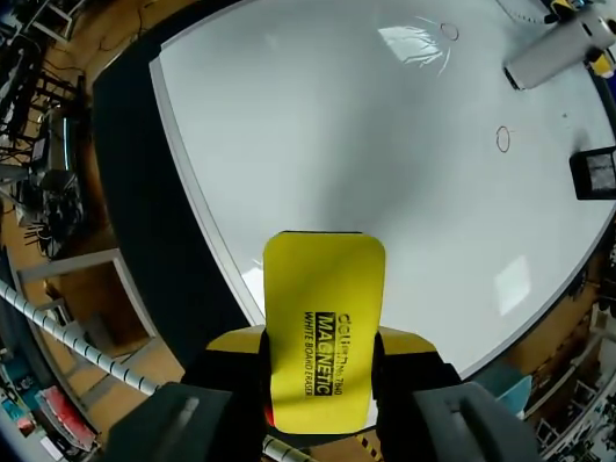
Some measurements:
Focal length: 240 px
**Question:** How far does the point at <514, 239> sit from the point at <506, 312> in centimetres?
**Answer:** 9.7 centimeters

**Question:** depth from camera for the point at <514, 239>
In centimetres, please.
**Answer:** 21.9 centimeters

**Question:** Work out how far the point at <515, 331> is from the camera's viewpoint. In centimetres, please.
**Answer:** 22.8 centimeters

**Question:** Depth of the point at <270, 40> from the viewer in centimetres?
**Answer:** 21.4 centimeters

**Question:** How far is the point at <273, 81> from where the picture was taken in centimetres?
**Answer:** 21.8 centimeters

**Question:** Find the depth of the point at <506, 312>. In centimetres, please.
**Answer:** 22.7 centimeters

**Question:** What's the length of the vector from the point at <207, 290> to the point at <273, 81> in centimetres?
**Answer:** 22.9 centimeters

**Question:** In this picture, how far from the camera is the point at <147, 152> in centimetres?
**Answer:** 23.0 centimeters

